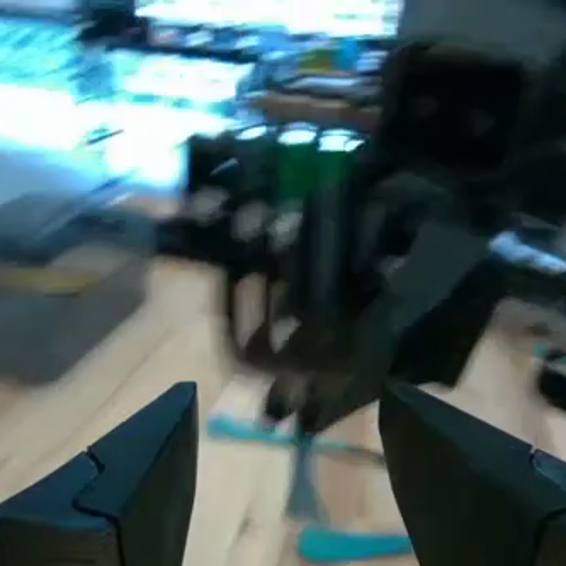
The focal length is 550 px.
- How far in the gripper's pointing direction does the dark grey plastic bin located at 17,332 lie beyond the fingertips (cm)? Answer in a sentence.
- The forward distance from the fingertips along the approach axis to the dark grey plastic bin located at 17,332 is 25.7 centimeters.
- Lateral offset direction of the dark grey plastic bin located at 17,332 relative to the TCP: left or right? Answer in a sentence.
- In the photo, the dark grey plastic bin located at 17,332 is found to the left of the gripper.
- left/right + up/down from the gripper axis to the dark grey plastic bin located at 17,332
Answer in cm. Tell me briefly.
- Shift 16.6 centimeters left and 8.9 centimeters down.
